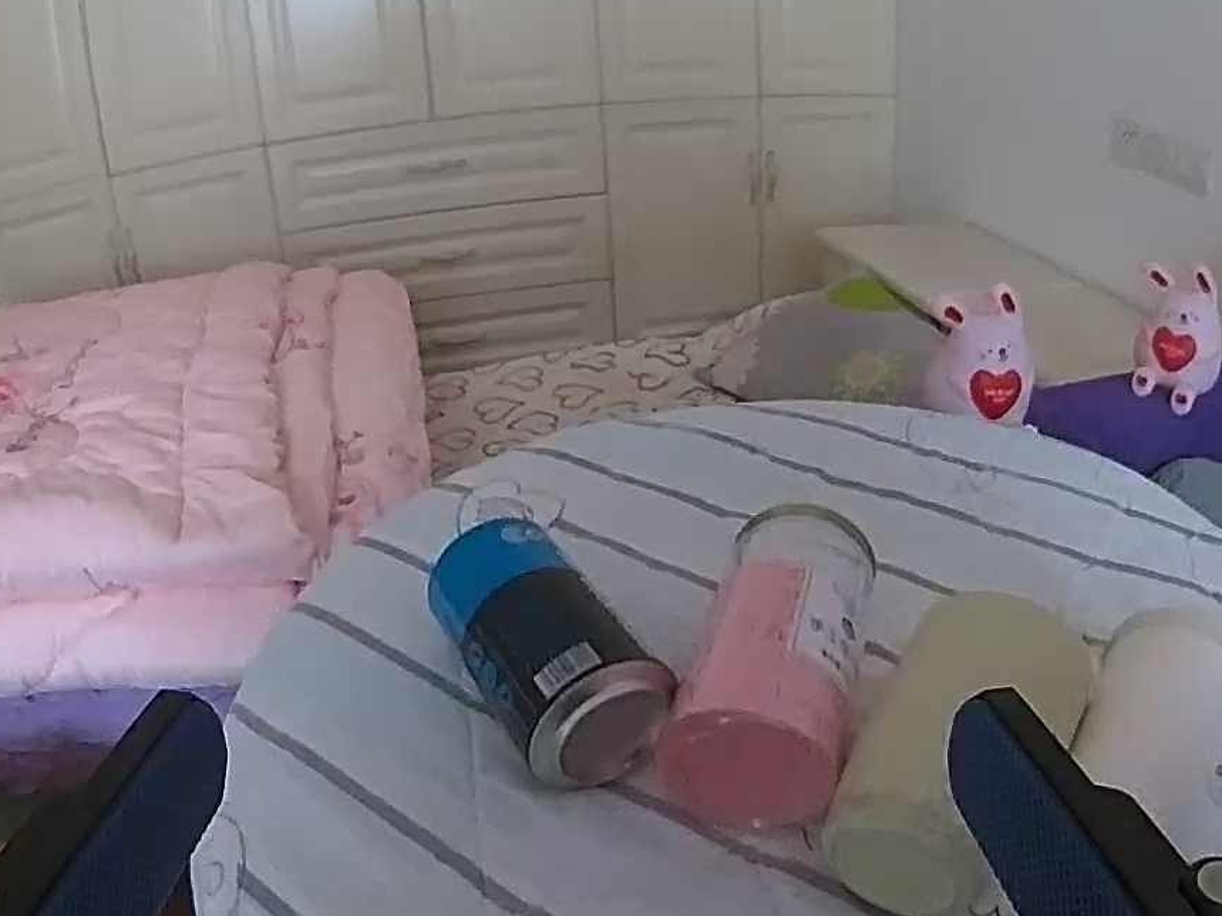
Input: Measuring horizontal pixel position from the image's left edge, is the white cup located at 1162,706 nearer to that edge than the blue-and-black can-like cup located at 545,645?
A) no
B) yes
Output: A
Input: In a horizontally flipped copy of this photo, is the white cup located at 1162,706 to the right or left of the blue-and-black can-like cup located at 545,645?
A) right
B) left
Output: B
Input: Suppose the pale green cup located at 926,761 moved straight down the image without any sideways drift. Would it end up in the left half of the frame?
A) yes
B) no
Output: B
